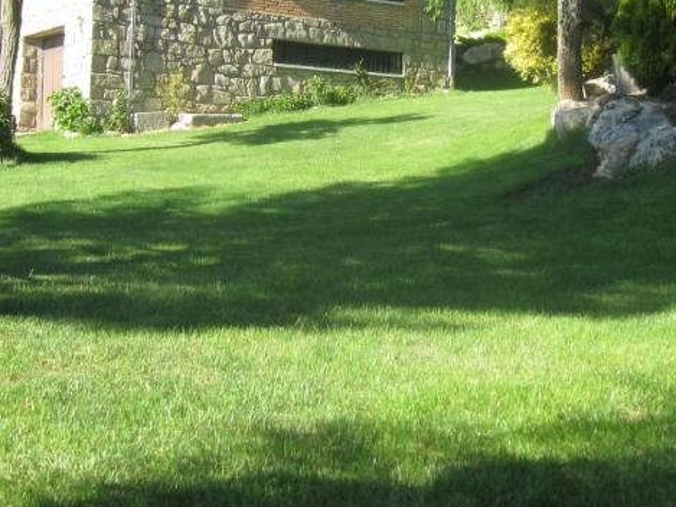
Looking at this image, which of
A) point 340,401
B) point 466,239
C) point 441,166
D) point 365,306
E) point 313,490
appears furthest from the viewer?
point 441,166

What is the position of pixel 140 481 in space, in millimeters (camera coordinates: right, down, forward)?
(-638, 734, 3847)

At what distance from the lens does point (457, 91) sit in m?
26.6

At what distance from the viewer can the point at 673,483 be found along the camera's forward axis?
12.7 feet

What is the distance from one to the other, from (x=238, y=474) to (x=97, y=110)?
2006cm

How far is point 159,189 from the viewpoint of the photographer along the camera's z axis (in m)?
14.1

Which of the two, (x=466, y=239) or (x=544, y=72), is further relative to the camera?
(x=544, y=72)

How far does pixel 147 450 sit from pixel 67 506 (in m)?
0.62

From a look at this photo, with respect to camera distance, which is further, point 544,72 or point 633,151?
point 544,72

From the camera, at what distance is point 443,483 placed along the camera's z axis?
12.7ft

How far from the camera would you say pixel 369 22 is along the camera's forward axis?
2622cm

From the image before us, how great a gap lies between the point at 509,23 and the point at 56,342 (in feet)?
67.2

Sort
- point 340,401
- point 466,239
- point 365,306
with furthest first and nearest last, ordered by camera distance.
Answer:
point 466,239, point 365,306, point 340,401

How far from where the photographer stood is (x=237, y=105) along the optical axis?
24.6 m

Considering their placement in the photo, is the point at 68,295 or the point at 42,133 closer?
the point at 68,295

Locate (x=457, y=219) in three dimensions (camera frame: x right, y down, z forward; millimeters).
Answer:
(1159, -332, 11186)

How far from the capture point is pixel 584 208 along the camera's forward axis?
11.0 metres

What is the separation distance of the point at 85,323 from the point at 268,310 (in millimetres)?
1107

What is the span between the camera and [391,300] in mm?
7422

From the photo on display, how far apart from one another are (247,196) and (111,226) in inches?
99.1

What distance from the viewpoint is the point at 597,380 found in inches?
205

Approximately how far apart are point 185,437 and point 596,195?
794 centimetres

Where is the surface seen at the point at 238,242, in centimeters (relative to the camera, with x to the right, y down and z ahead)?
(-87, -10, 1018)
